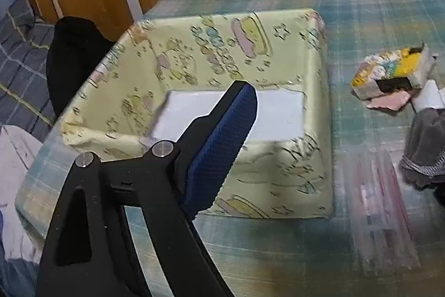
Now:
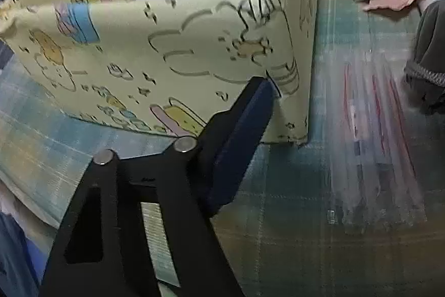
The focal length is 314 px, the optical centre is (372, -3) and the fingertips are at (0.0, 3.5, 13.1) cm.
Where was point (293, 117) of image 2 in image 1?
[324, 203]
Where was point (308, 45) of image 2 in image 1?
[328, 146]
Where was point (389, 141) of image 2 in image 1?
[391, 213]
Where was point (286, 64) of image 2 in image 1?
[320, 176]
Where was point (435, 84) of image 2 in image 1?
[422, 173]
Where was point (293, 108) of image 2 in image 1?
[324, 198]
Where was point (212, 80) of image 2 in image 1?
[268, 185]
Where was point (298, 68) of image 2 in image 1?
[327, 175]
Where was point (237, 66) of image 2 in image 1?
[287, 178]
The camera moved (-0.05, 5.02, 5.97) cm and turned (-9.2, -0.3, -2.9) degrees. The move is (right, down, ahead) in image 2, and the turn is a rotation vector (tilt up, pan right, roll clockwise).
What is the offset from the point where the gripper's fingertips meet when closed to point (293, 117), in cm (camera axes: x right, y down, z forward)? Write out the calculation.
Match in image 1: (324, 203)
Lens distortion: too large to triangulate
Depth ≈ 13.7 cm
Right of the camera ≈ -3.7 cm
Down from the camera ≈ 5.6 cm
From the fingertips = (right, down, depth) − fingertips = (-3.7, 5.6, 13.7) − (0.0, 3.5, 13.1) = (-3.7, 2.1, 0.6) cm
Would the fingertips close on that exact spot? no
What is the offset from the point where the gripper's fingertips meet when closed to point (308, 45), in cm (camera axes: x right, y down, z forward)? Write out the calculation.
Match in image 1: (328, 146)
Lens distortion: too large to triangulate
Depth ≈ 17.0 cm
Right of the camera = (x − centre x) × depth / focal length = (308 − 372) × 17.0 / 314 = -3.5 cm
Down from the camera = (y − centre y) × depth / focal length = (45 − (-3)) × 17.0 / 314 = 2.6 cm
From the fingertips = (right, down, depth) − fingertips = (-3.5, 2.6, 17.0) − (0.0, 3.5, 13.1) = (-3.5, -0.9, 3.9) cm
Would the fingertips close on that exact spot? no
